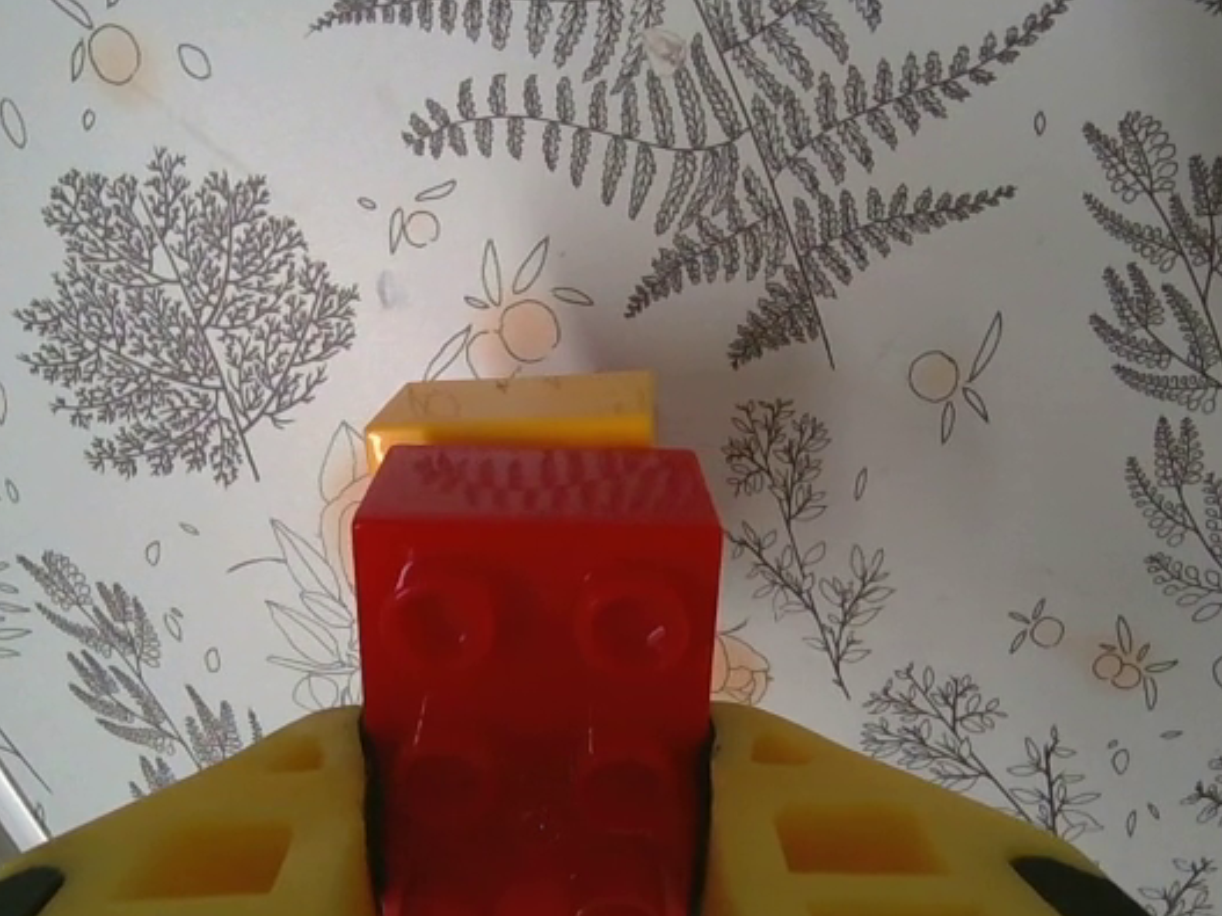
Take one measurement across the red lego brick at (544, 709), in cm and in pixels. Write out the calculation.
Physical size ~ 3.2 cm
Edge pixels: (365, 709), (708, 709)
Apparent size = 708 - 365 = 343 px
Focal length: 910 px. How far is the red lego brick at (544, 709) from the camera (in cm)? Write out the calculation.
Depth = focal length * physical size / apparent size = 910 * 3.2 / 343 = 8.5 cm
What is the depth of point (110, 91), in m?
0.149
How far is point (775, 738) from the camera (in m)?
0.083
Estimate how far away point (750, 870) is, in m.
0.063
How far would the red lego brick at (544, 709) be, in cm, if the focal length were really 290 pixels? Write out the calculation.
Depth = focal length * physical size / apparent size = 290 * 3.2 / 343 = 2.7 cm
